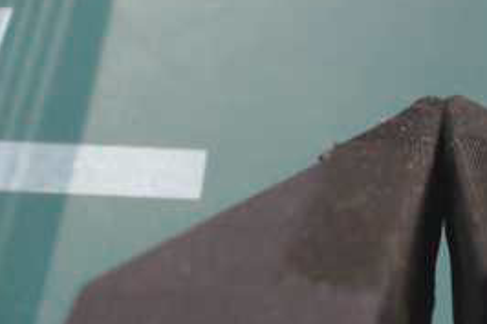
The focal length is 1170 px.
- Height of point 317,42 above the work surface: 0.0 cm
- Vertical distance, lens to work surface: 26.1 cm
